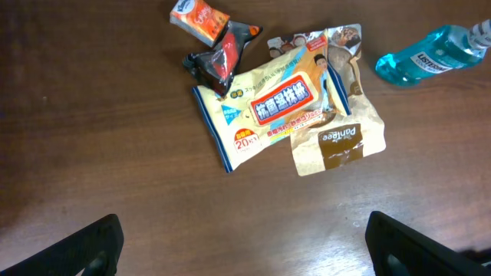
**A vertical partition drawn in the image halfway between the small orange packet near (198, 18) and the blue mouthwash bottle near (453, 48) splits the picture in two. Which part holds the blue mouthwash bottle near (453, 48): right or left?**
right

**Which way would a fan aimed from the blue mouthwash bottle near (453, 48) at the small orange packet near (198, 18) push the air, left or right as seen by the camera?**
left

